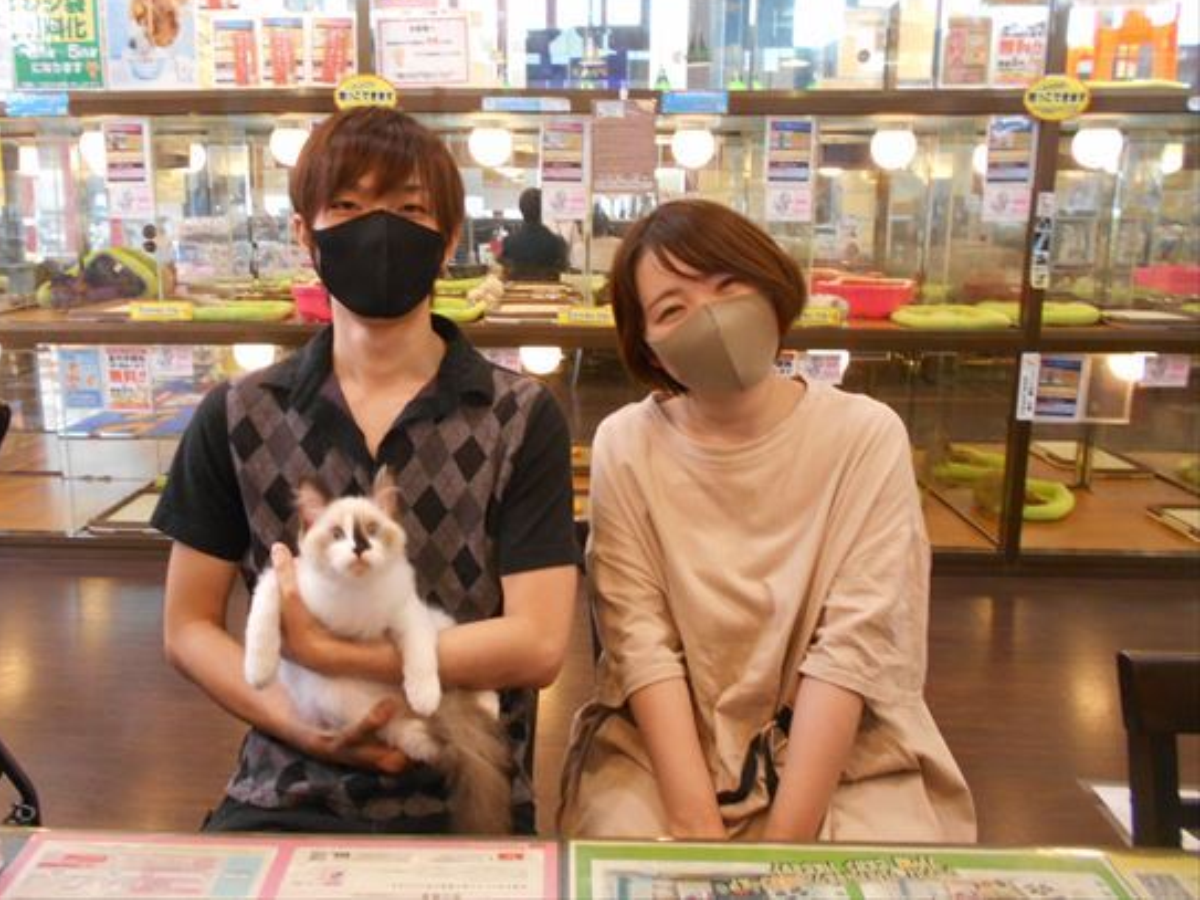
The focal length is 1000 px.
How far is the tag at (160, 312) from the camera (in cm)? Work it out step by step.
Opposite edges: (127, 312), (193, 309)
Physical span ≈ 20.9 cm
Span in pixels = √((193 - 127)² + (312 - 309)²) = 66 px
Distance = focal length · physical span / span in pixels = 1000 · 20.9 / 66 = 316.7 cm
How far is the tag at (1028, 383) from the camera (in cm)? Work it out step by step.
Opposite edges: (1031, 352), (1024, 421)
Physical span ≈ 21.2 cm
Span in pixels = √((1031 - 1024)² + (421 - 352)²) = 69 px
Distance = focal length · physical span / span in pixels = 1000 · 21.2 / 69 = 307.2 cm
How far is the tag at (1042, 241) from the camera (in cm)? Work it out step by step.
Opposite edges: (1046, 191), (1038, 290)
Physical span ≈ 29.4 cm
Span in pixels = √((1046 - 1038)² + (290 - 191)²) = 99 px
Distance = focal length · physical span / span in pixels = 1000 · 29.4 / 99 = 297.0 cm
